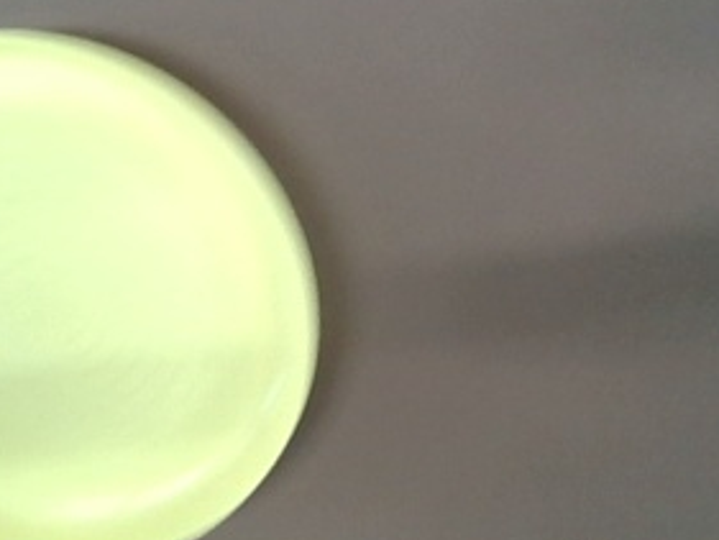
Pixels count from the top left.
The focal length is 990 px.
| the point at <466, 231> ↔ the yellow plate @ <21, 305> distance | 14.7 cm. |
| the point at <492, 152> ↔ the point at <124, 341> distance | 13.5 cm. |
| Euclidean the point at <106, 129>–the point at <538, 484> | 18.6 cm. |
| depth at the yellow plate @ <21, 305> | 32.5 cm. |
